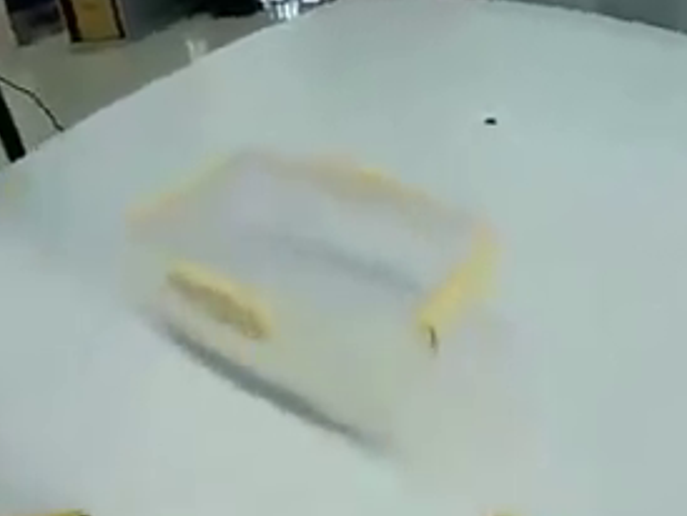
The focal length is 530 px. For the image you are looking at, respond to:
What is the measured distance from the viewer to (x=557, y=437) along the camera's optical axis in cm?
22.3

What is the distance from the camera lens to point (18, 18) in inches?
181.12

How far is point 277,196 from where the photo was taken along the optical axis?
408 mm

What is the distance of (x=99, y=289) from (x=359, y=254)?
0.180 m

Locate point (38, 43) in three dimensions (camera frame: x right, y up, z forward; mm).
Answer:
(-3314, 2437, 4808)

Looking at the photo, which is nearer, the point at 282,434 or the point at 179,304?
the point at 282,434

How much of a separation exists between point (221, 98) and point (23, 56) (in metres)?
5.527

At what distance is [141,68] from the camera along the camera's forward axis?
3291mm

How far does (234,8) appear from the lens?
4282mm

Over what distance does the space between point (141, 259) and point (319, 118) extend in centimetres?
24.5

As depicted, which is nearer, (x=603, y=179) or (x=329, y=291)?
(x=329, y=291)

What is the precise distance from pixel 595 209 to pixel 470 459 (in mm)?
229

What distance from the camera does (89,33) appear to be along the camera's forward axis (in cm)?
422.3

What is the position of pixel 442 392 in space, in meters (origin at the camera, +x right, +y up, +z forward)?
(0.050, -0.065, 0.251)

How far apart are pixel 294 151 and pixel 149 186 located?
13.5cm

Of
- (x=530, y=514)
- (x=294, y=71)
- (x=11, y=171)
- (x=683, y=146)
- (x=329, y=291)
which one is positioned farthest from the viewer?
(x=294, y=71)

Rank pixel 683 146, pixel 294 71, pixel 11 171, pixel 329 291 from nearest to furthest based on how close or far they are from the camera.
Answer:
pixel 329 291 < pixel 683 146 < pixel 11 171 < pixel 294 71

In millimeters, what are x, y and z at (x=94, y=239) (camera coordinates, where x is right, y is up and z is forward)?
(-198, 16, 387)

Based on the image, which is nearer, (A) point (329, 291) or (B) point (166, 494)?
(B) point (166, 494)

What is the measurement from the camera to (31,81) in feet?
11.942

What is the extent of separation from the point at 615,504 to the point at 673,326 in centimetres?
12.4

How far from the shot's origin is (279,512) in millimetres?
206

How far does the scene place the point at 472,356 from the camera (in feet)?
0.874
